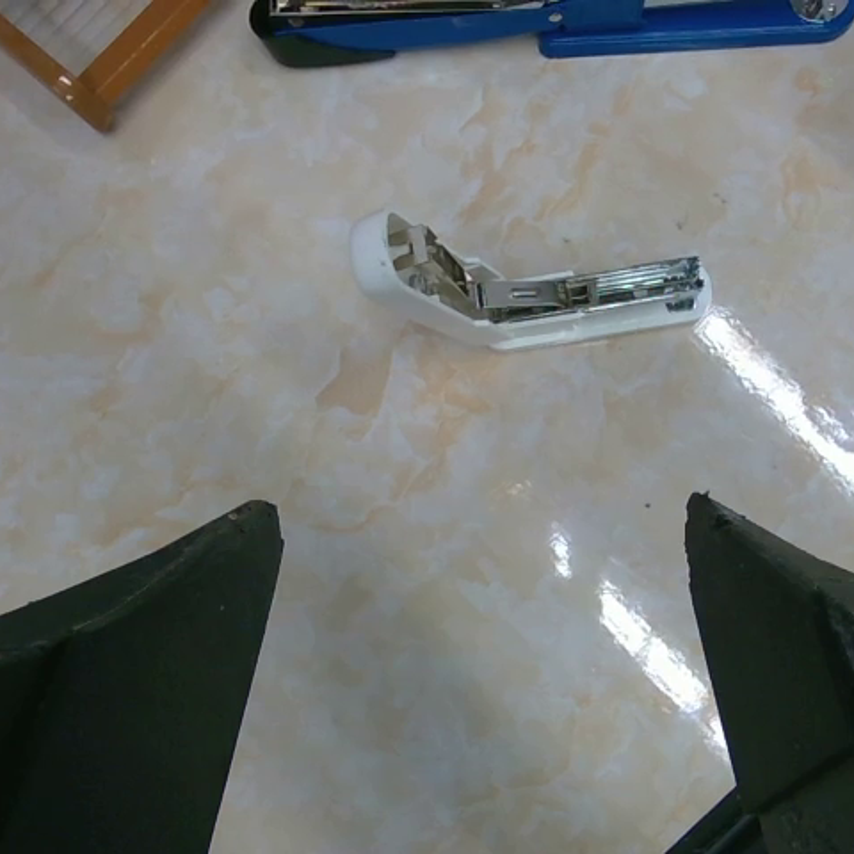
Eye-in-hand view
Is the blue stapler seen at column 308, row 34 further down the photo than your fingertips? No.
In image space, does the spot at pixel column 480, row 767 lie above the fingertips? No.
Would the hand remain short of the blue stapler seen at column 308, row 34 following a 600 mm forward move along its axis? no
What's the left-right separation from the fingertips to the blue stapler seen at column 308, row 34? Should be 8.2 cm left.
